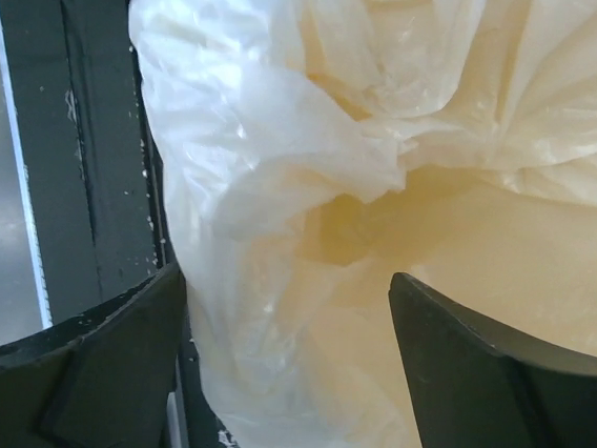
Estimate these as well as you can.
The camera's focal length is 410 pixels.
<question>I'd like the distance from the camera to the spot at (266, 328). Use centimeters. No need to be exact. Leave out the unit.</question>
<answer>14</answer>
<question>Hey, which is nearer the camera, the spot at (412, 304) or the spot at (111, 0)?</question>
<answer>spot at (412, 304)</answer>
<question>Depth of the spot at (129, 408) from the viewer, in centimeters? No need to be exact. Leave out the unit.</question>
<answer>10</answer>
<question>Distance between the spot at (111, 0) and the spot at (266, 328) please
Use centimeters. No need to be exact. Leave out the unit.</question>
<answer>37</answer>
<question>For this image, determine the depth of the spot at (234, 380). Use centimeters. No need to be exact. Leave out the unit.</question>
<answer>14</answer>
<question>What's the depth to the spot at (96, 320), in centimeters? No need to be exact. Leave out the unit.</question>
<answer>10</answer>
